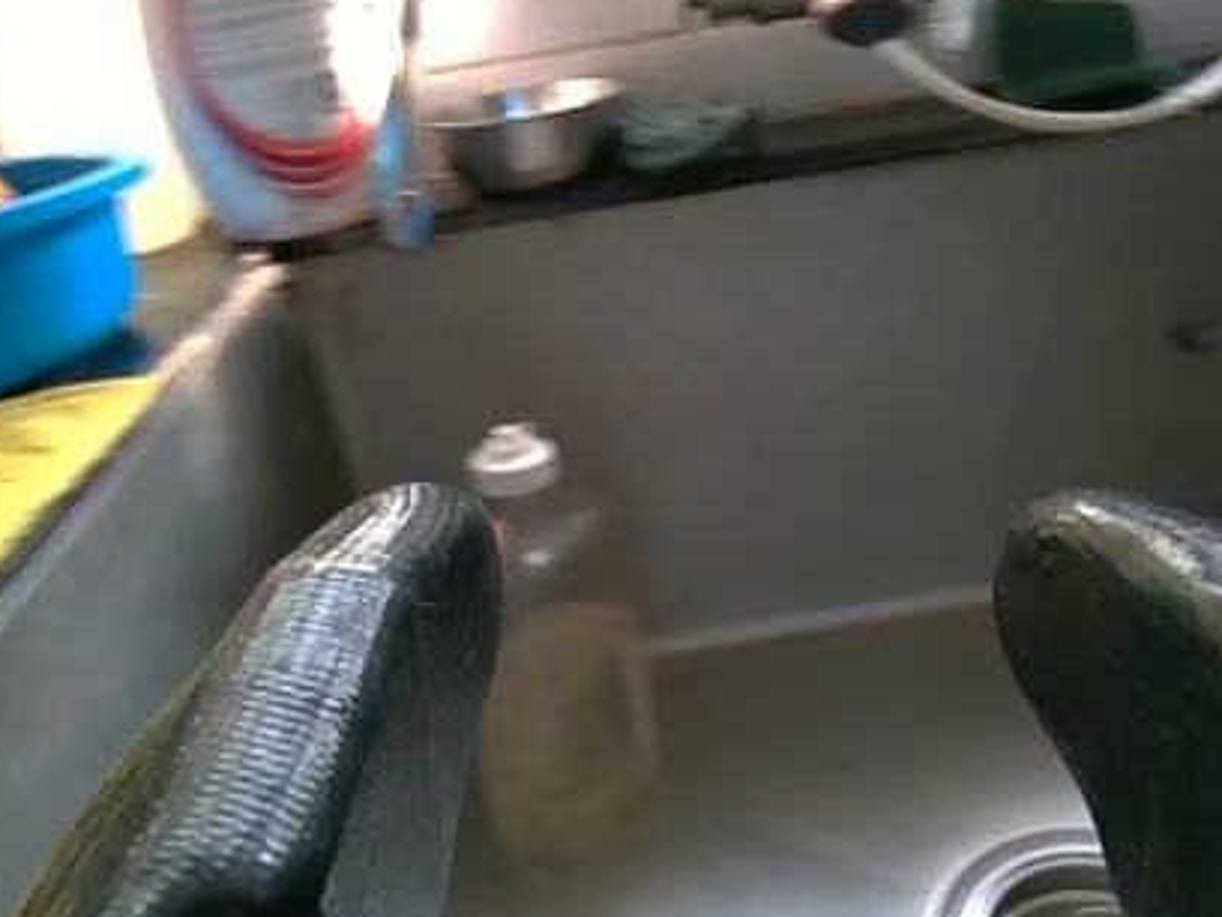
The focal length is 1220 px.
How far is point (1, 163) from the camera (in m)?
0.445
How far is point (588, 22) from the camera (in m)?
0.523
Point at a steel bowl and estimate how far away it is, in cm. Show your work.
Position in the image: (537, 136)
Endpoints: (448, 151), (614, 123)
Size in pixels = √((614 - 448)² + (151 - 123)²) = 168 px
True size ≈ 6.8 cm
Depth = focal length × true size / size in pixels = 1220 × 6.8 / 168 = 49.4 cm
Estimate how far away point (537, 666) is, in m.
0.451
